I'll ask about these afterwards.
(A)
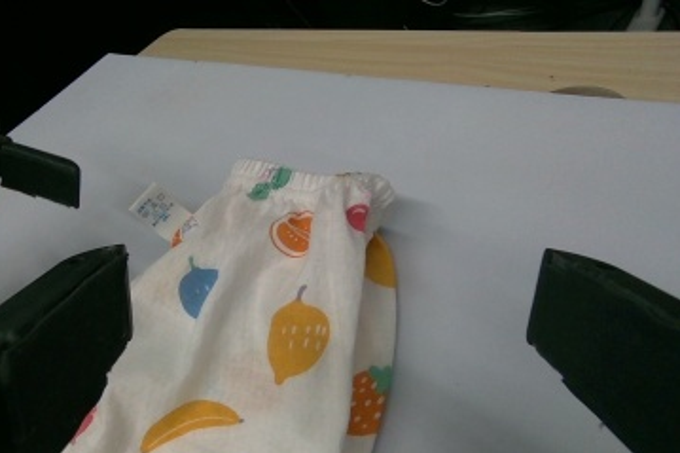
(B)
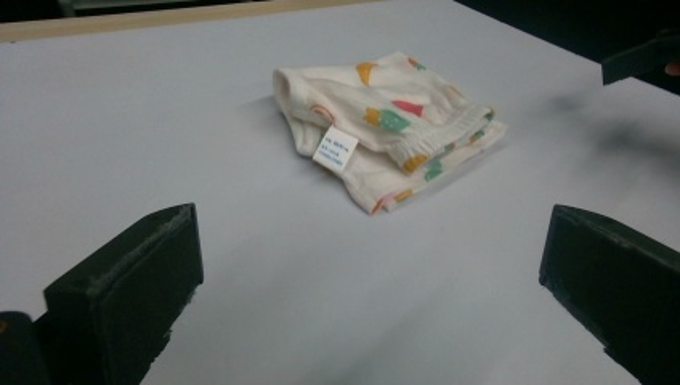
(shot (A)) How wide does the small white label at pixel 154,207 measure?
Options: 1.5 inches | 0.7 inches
0.7 inches
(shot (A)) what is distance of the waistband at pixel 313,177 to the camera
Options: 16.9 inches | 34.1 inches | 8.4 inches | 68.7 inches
8.4 inches
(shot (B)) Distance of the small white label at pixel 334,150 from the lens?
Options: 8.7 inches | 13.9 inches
8.7 inches
